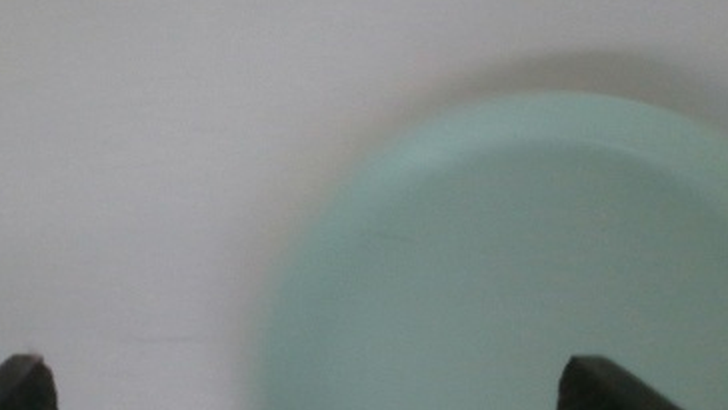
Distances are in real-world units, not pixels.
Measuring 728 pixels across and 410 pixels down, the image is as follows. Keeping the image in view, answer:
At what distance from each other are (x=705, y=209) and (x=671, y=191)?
1.2 centimetres

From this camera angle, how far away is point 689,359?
0.307 meters

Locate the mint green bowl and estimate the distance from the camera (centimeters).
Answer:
(547, 309), 31.2 centimeters

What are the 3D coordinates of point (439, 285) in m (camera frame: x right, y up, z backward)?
(0.025, -0.027, -0.316)

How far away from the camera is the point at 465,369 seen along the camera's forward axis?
1.019ft

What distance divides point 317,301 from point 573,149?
0.102 metres

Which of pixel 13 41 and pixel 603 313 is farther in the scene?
pixel 13 41

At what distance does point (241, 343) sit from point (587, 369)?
21.3cm

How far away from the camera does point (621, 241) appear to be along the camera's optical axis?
1.033 ft

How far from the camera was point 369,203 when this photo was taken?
0.322m

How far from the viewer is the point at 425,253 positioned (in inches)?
12.51

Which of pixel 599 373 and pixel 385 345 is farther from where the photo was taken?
pixel 385 345

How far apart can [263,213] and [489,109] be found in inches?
3.44

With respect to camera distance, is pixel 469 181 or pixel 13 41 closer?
pixel 469 181

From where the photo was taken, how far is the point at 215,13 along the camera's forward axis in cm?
33.9

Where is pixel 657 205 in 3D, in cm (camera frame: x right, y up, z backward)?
(9.6, 0.0, -31.6)

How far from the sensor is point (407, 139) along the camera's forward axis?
325mm

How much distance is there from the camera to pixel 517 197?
319 millimetres
